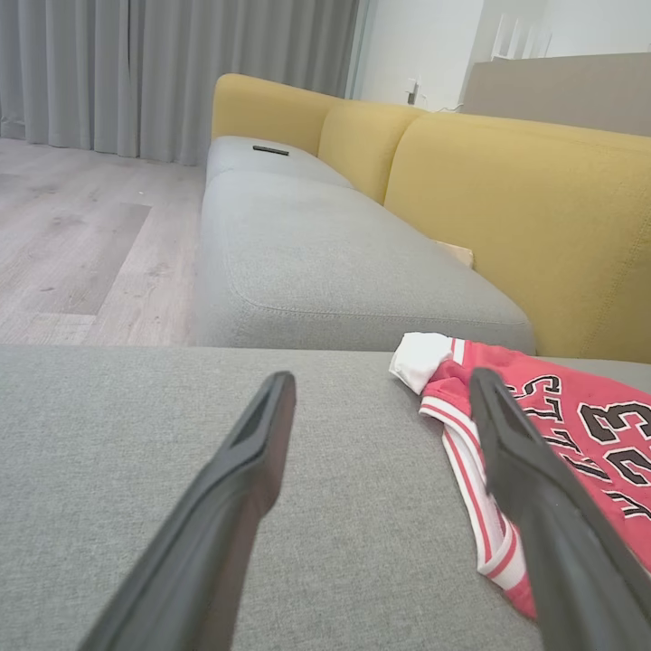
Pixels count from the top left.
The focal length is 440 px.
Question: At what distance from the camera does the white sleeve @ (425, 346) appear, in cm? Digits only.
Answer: 38.9

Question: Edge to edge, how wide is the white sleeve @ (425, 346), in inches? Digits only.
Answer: 1.5

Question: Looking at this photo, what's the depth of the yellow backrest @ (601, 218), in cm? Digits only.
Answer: 75.0

